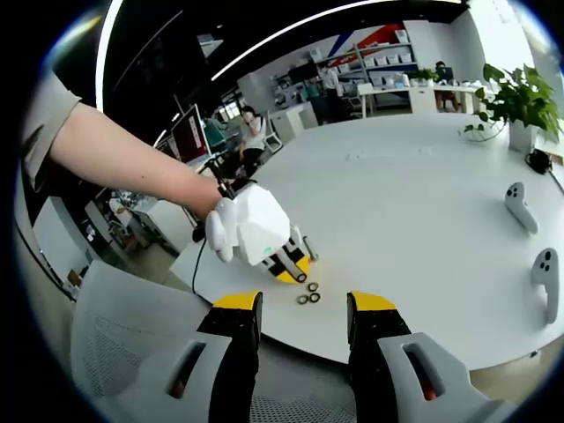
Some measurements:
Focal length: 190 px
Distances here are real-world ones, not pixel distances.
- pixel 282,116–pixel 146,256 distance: 3636 millimeters
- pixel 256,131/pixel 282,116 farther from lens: Pixel 282,116
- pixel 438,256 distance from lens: 228 millimeters
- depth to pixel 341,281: 276 millimeters
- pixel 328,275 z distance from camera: 296 millimeters
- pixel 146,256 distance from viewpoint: 2539 millimeters
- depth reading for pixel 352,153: 637 millimeters
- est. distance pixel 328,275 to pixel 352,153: 493 millimeters
